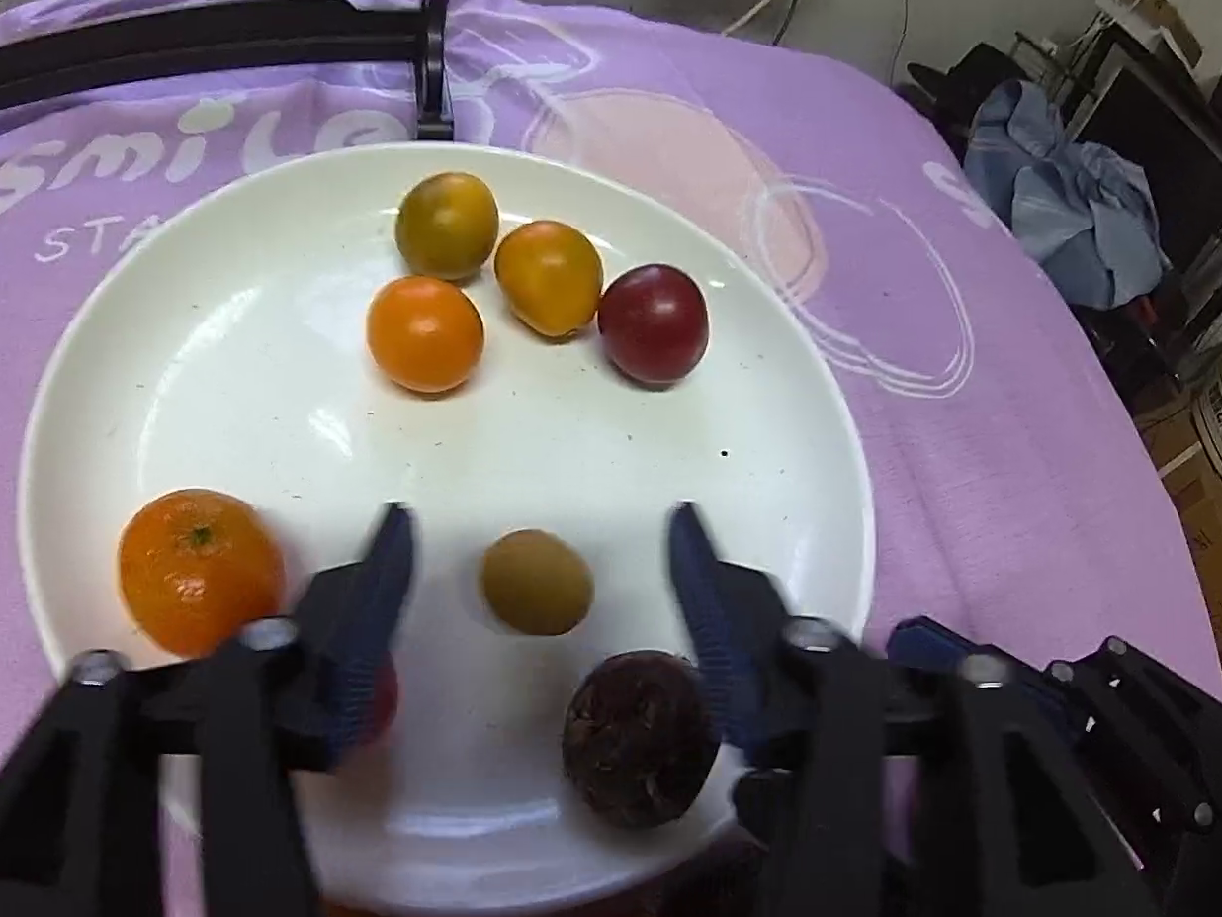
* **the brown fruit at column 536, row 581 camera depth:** 14.4 cm
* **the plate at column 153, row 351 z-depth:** 17.4 cm
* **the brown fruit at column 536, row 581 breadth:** 2.9 cm
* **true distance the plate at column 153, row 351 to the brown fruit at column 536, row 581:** 14.3 cm
